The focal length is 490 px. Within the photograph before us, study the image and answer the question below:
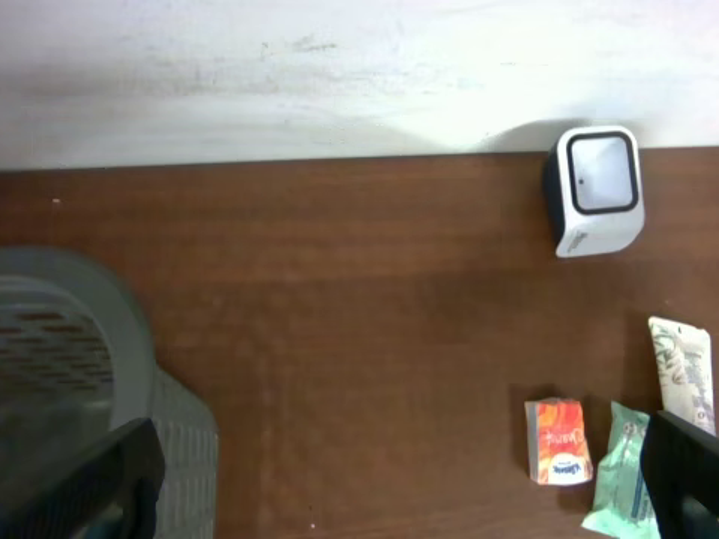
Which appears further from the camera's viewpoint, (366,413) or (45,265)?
(366,413)

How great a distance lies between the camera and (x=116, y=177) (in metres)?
0.60

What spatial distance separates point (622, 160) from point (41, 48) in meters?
0.56

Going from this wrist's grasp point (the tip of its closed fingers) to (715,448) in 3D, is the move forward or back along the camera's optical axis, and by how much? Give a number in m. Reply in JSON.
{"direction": "back", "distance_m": 0.024}

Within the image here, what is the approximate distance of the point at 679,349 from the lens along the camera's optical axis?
0.47m

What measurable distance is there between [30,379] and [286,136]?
33.6cm

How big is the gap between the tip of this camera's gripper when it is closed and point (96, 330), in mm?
223

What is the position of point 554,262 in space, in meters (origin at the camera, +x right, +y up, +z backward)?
(0.225, 0.008, -0.541)

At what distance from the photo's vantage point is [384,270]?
1.789ft

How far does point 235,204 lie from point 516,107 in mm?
335

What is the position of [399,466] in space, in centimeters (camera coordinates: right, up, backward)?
(3.9, -19.2, -47.2)

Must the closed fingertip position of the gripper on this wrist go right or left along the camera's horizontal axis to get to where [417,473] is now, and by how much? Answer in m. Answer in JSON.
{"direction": "right", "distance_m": 0.048}

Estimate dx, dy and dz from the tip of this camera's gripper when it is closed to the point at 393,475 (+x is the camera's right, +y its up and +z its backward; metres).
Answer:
(0.025, -0.166, -0.374)

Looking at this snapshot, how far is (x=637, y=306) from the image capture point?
1.702 feet

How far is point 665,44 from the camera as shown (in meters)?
0.43

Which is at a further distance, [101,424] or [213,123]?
[213,123]

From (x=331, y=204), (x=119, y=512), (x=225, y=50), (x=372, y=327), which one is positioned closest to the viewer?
(x=119, y=512)

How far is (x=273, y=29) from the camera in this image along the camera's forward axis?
41.6cm

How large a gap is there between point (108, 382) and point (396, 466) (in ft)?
0.91

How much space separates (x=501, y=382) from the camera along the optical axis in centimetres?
49.6

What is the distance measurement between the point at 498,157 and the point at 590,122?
114 millimetres

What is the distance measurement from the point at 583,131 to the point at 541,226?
0.12m

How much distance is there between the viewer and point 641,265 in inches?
21.08

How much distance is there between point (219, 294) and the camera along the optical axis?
0.54m

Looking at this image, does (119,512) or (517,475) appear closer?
(119,512)

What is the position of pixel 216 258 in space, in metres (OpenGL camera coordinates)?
(-0.157, 0.013, -0.558)

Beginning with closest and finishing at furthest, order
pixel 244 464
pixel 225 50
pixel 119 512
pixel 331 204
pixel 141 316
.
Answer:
pixel 119 512 → pixel 141 316 → pixel 225 50 → pixel 244 464 → pixel 331 204
